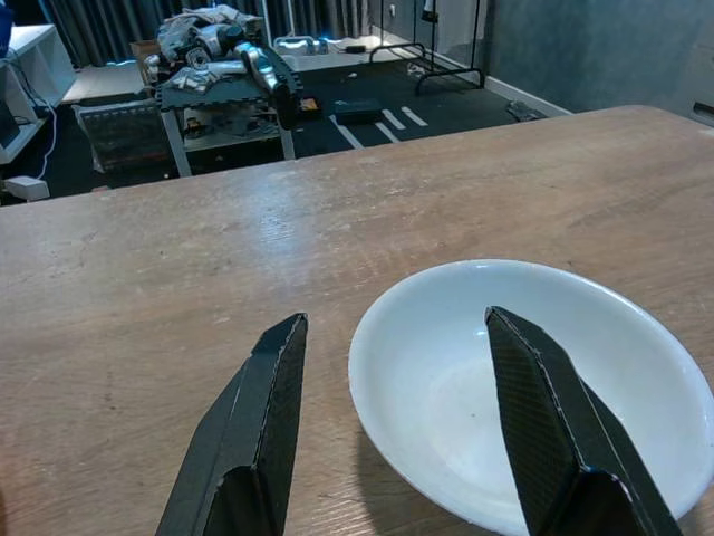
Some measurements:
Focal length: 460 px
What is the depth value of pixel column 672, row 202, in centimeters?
39.8 centimeters
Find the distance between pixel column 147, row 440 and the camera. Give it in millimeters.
226 millimeters
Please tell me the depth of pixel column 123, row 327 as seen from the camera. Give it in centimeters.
29.0 centimeters
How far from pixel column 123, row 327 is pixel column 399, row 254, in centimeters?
19.7 centimeters
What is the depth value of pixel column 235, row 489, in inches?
2.6 inches
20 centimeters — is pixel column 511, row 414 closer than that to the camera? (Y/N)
Y
